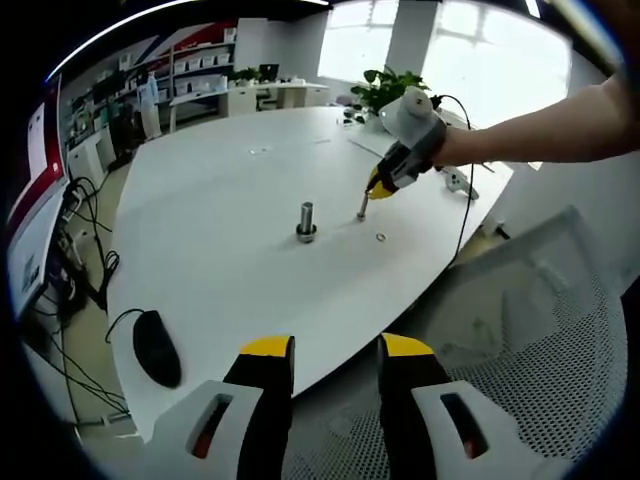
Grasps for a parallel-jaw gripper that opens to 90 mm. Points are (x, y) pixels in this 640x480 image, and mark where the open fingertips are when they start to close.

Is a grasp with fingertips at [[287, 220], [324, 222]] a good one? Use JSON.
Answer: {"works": true}

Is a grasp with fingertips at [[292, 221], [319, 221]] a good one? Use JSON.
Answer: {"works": true}

